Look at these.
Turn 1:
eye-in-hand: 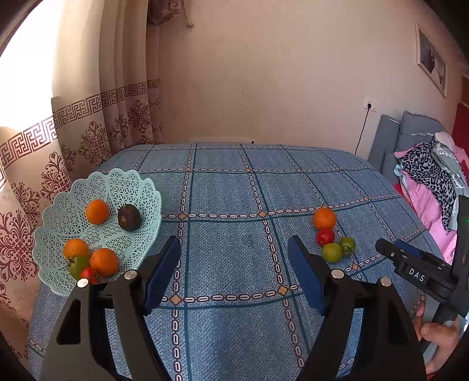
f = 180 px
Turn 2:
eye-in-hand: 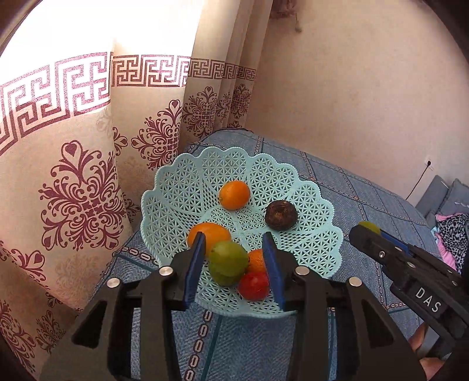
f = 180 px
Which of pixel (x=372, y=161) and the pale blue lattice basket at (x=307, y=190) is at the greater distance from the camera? pixel (x=372, y=161)
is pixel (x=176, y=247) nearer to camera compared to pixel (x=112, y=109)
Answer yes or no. yes
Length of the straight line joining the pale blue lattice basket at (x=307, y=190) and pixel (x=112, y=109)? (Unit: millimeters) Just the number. 314
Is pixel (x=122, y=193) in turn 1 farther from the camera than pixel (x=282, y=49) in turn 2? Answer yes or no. no
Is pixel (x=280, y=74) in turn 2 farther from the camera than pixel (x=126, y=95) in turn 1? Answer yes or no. yes
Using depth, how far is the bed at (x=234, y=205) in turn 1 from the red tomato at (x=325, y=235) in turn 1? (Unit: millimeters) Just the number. 154
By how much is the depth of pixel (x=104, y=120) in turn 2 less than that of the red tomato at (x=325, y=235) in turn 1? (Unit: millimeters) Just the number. 112
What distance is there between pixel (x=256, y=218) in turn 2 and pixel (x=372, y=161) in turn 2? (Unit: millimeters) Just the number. 1202
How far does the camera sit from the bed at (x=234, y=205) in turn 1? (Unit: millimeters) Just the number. 299
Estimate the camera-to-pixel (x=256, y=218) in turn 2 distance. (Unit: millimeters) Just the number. 237
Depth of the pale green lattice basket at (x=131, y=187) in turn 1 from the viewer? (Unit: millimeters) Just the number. 255
